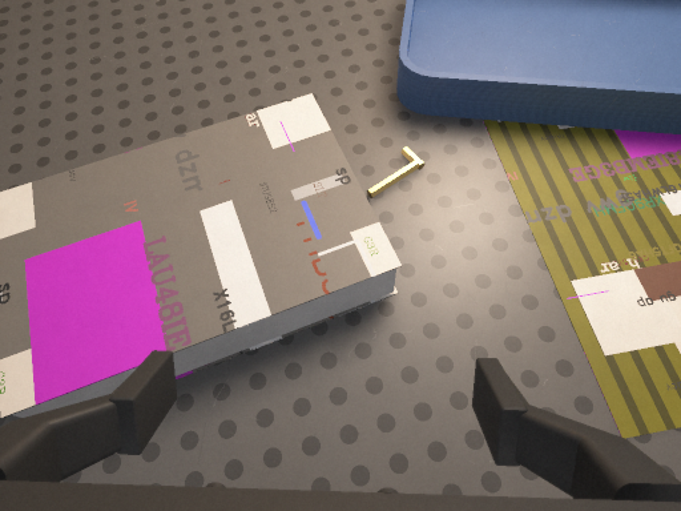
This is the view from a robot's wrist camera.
is the tray at x=544, y=51 behind the book at x=182, y=256 depth-wise Answer: yes
Which of the spot at x=285, y=470 and the hex key at x=399, y=173 is at the greater distance from the camera? Answer: hex key at x=399, y=173
What distance separates the spot at x=166, y=447 from the camera in cm? Answer: 23.5
If I'm looking through this camera, how far away is the spot at x=503, y=8 in cm? Answer: 37.9
Where along the depth axis is the spot at x=112, y=35, counting from the camera in cm? Answer: 39.3
The spot at x=480, y=350 is how far from the camera in cm? Answer: 25.0
Tell me the distance from the viewpoint to the spot at x=23, y=73. [cm] Answer: 37.5
Has the spot at x=680, y=353 got more than 10 centimeters of space between it and the camera? Answer: yes
